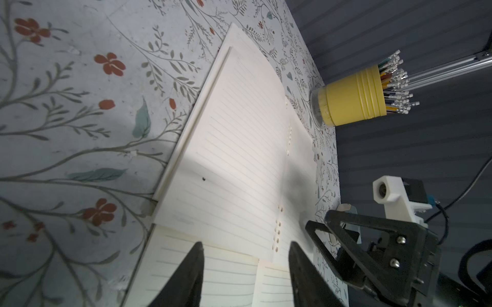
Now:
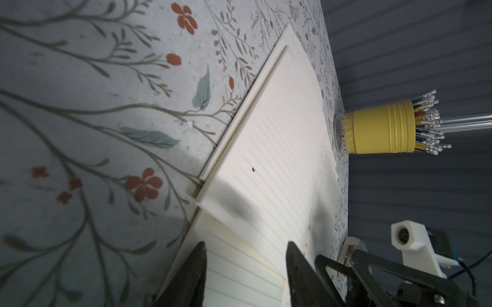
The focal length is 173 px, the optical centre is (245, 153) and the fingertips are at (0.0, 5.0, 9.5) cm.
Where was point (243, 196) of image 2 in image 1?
[196, 204]
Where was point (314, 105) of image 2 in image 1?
[269, 97]
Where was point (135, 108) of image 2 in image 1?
[78, 156]
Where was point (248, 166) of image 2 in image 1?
[198, 177]
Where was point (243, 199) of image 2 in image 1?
[196, 206]
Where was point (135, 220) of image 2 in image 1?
[96, 239]
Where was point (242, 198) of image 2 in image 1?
[195, 206]
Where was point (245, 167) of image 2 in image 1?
[195, 179]
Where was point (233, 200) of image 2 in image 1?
[186, 210]
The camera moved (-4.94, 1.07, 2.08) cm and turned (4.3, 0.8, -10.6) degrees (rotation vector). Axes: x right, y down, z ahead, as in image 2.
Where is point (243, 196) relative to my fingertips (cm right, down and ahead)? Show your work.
Match in image 1: (196, 204)
Lens distortion: small
Corrected for the turn = (196, 204) rotated by (-4.3, -0.8, 10.6) degrees = (182, 208)
Disparity in x = 182 − 243 = -61 px
Pixels from centre = 182 − 245 = -63 px
Depth = (focal length × move right − pixels from centre × move ahead) / disparity = (173 × (-4.94) − (-63) × 2.08) / (-61) = (-854.62 − (-131.04)) / (-61) = -723.58 / (-61) = 11.9 cm
Right of the camera ≈ -0.2 cm
Down from the camera ≈ 2.8 cm
Offset = (right, down, depth) − fingertips = (-0.2, 2.8, 11.9) − (0.0, 5.0, 9.5) = (-0.2, -2.2, 2.4) cm
Is that point where the fingertips would close? no
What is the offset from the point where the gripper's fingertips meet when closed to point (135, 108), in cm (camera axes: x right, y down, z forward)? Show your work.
Match in image 1: (78, 156)
Lens distortion: small
Corrected for the turn = (78, 156) rotated by (-4.3, -0.8, 10.6) degrees = (75, 138)
Disparity in x = 75 − 135 = -60 px
Pixels from centre = 75 − 245 = -170 px
Depth = (focal length × move right − pixels from centre × move ahead) / disparity = (173 × (-4.94) − (-170) × 2.08) / (-60) = (-854.62 − (-353.6)) / (-60) = -501.02 / (-60) = 8.4 cm
Right of the camera ≈ -5.4 cm
Down from the camera ≈ -2.0 cm
Offset = (right, down, depth) − fingertips = (-5.4, -2.0, 8.4) − (0.0, 5.0, 9.5) = (-5.4, -7.0, -1.1) cm
Is that point where the fingertips would close? no
